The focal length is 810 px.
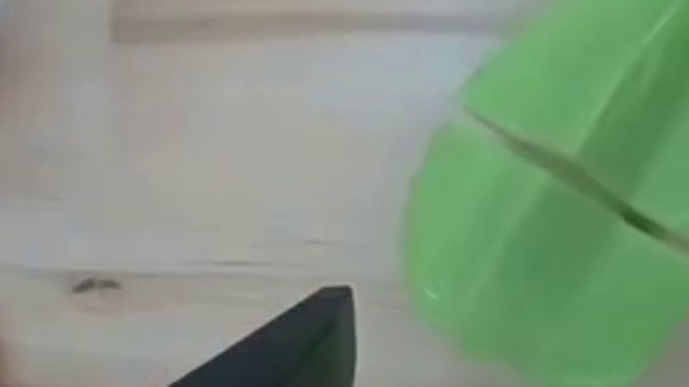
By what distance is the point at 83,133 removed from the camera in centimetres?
18.8

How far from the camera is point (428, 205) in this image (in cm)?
13.2

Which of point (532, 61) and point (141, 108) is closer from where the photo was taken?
point (532, 61)

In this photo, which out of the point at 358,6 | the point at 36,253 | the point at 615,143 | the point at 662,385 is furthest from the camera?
the point at 36,253

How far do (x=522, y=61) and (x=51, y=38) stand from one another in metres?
0.114

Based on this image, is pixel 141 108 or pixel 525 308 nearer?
pixel 525 308

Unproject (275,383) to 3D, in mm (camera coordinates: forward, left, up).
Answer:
(77, 6, -18)

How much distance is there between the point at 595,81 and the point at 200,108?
9.2 centimetres

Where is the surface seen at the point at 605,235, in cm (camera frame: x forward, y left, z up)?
(11.7, -3.9, -0.6)

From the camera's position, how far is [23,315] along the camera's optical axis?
0.628 ft

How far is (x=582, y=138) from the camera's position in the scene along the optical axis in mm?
116

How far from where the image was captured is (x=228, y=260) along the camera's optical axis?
17.6 cm

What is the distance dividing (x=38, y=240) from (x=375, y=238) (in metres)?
0.077

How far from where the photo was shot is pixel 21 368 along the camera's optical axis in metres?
0.191

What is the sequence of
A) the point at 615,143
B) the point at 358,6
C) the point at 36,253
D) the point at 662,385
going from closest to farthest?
the point at 615,143 → the point at 662,385 → the point at 358,6 → the point at 36,253

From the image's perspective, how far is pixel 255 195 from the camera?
0.573 ft

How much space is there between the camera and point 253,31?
176 millimetres

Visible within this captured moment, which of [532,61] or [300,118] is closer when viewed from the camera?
[532,61]

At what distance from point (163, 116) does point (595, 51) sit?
99 mm

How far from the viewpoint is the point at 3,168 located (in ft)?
0.638

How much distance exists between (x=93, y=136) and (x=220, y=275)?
4.3 centimetres

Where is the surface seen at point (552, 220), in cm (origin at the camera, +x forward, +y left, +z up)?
(11.8, -3.1, -0.4)

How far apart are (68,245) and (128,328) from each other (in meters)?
0.023
